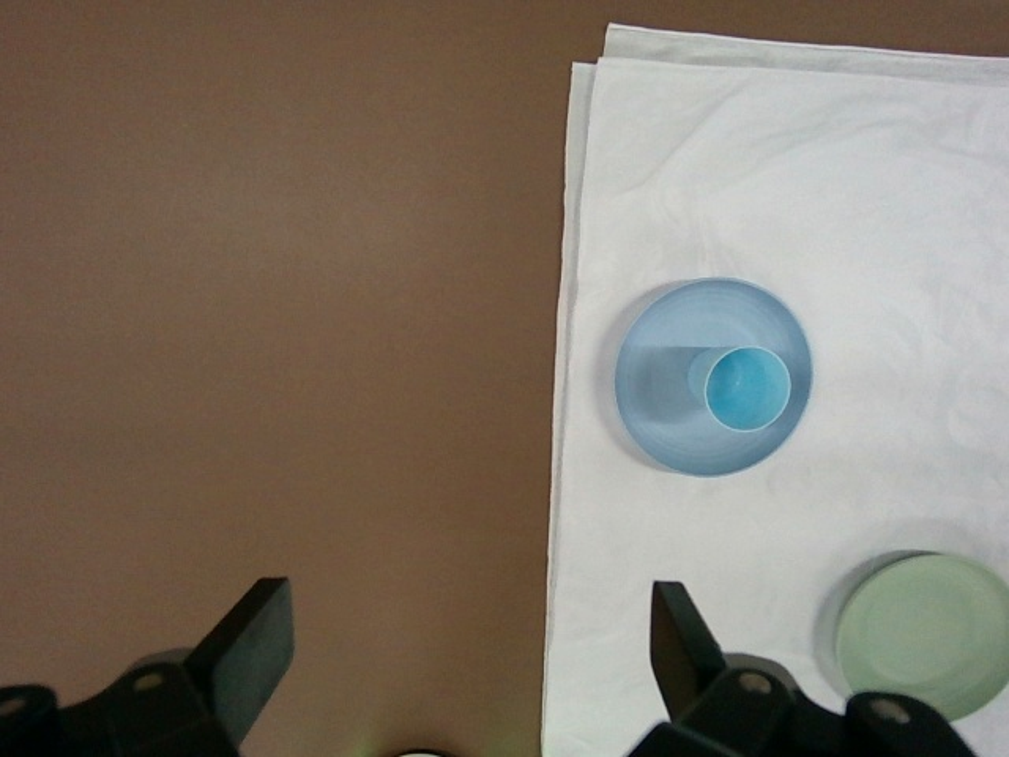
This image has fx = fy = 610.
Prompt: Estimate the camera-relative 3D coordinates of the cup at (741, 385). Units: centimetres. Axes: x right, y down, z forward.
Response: (22.3, 0.0, 58.6)

